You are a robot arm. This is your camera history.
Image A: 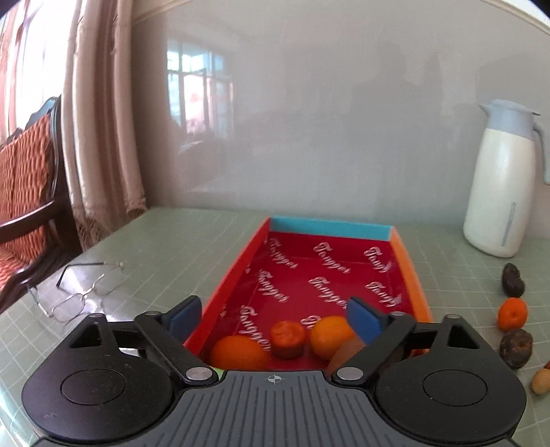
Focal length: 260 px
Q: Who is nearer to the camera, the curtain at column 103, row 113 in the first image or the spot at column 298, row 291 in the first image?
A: The spot at column 298, row 291 in the first image.
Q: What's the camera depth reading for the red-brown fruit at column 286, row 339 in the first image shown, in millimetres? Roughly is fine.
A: About 199 millimetres.
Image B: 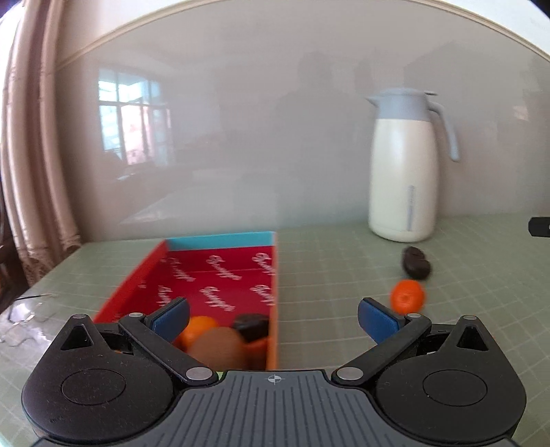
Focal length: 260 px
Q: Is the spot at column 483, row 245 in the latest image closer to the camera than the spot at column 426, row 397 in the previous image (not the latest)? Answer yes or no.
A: No.
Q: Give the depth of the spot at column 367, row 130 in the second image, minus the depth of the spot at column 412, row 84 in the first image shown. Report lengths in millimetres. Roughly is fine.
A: 100 millimetres.
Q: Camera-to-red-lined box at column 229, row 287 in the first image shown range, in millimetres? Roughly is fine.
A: About 225 millimetres.
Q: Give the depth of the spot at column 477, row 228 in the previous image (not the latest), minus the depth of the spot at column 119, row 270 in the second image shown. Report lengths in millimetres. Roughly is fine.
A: -57 millimetres.
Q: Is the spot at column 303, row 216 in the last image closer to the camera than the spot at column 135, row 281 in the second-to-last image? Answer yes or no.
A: No.
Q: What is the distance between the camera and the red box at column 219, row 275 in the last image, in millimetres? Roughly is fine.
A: About 367 millimetres.
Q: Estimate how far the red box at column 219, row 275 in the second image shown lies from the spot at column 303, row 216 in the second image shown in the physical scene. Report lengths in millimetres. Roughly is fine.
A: About 247 millimetres.
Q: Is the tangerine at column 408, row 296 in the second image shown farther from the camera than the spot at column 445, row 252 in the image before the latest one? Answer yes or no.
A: No.
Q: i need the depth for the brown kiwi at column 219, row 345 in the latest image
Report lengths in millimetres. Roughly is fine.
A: About 178 millimetres.
